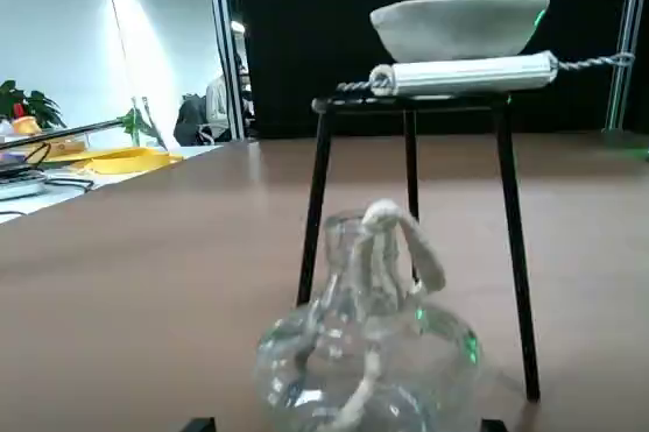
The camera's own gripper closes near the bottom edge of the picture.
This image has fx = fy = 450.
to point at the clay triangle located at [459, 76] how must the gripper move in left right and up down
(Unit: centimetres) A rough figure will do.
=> right: 4 cm / up: 12 cm
